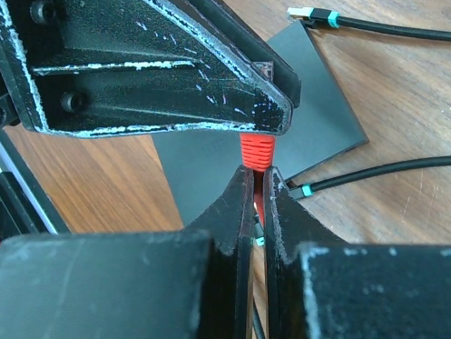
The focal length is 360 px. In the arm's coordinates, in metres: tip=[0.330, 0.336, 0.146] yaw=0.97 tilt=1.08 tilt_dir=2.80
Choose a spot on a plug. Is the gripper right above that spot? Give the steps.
Plug: pixel (257, 150)
Going straight down, the gripper lands at: (333, 177)
Error right in the image ≈ 0.007 m (measured in the arm's xy plane; from this camera angle, the point appears left of the landing spot)
Error up in the image ≈ 0.008 m
Image right, in the arm's axes = (cos(yaw), sin(yaw)) = (cos(0.97), sin(0.97)) = (0.565, 0.825)
Image up, in the arm's axes = (-sin(yaw), cos(yaw)) = (-0.825, 0.565)
Move = error right * image right + error up * image up = 0.007 * (0.565, 0.825) + 0.008 * (-0.825, 0.565) = (-0.003, 0.010) m
Goal = tip + move = (0.330, 0.336) + (-0.003, 0.010) = (0.327, 0.346) m
Distance to move = sqrt((-0.003)^2 + 0.010^2) = 0.010 m
Lined up (within 0.02 m)? 0.010 < 0.02, so yes
